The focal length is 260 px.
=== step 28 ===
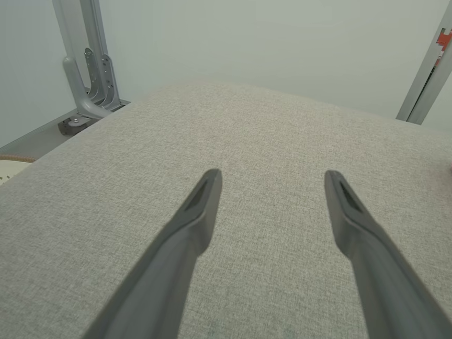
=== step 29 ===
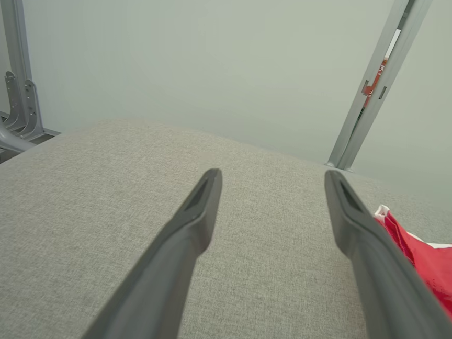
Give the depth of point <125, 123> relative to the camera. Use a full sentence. As far as I can tell, point <125, 123> is 47.8 cm from the camera.
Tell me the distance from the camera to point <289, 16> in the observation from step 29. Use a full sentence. The distance between the lens and point <289, 16> in the observation from step 29 is 60.1 cm.
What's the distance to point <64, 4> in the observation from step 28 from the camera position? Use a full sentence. In camera coordinates, point <64, 4> in the observation from step 28 has a depth of 80.2 cm.
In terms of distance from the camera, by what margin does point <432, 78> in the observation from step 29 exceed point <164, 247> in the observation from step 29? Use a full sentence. The difference in camera distance, point <432, 78> in the observation from step 29 minus point <164, 247> in the observation from step 29, is 50.6 cm.
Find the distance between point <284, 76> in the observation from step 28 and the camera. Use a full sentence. The depth of point <284, 76> in the observation from step 28 is 73.5 cm.
